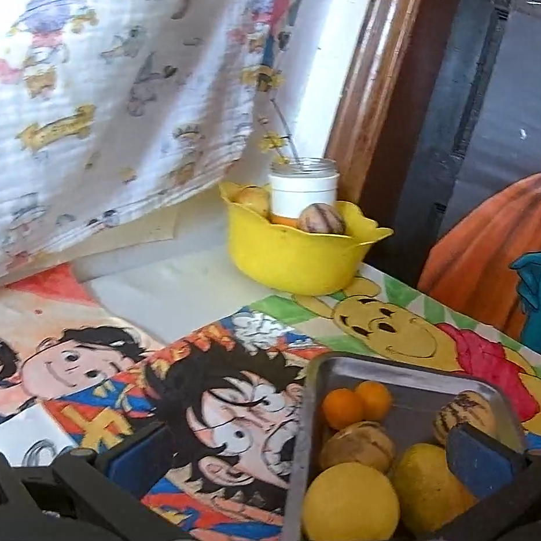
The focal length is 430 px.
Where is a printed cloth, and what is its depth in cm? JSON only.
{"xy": [60, 81], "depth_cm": 24.7}
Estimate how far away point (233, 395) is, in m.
0.335
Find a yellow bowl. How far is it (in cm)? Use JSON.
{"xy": [284, 258], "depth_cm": 47.5}
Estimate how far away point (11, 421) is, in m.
0.222
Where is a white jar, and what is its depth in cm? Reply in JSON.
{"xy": [301, 183], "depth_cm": 46.4}
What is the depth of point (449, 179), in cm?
76.4
